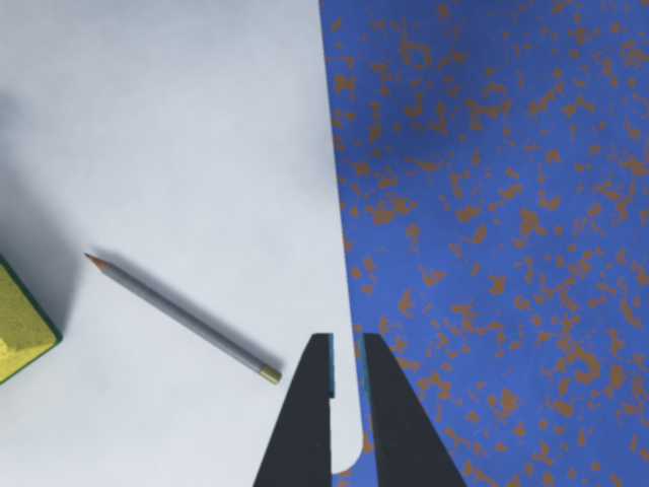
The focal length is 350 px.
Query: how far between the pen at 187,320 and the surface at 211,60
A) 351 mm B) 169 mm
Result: B) 169 mm
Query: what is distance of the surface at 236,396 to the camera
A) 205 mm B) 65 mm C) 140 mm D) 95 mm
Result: A) 205 mm
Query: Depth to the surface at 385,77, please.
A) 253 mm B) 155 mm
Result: A) 253 mm
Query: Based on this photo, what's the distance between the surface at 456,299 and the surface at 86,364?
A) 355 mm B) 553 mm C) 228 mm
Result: C) 228 mm
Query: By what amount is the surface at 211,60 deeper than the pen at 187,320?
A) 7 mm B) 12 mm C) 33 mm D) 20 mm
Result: C) 33 mm
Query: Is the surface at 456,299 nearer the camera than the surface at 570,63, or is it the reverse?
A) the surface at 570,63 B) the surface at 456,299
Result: B) the surface at 456,299
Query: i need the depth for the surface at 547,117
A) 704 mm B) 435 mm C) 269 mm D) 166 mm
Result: C) 269 mm
